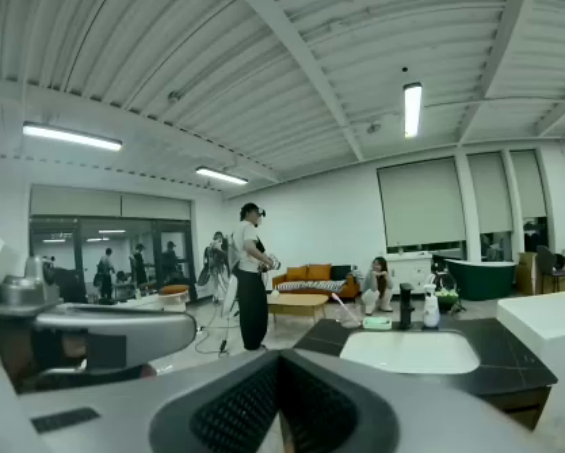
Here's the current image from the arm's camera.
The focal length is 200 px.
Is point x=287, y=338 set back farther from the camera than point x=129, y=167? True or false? false
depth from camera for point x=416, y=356 0.51 metres or so.
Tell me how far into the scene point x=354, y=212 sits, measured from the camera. Approximately 4.28 metres.
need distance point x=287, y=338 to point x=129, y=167 Around 4.18 metres, point to point.
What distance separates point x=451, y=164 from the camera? Depth: 3.39 metres.
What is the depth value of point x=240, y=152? I'd say 3.67 metres.
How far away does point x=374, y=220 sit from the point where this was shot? 4.07 metres or so.
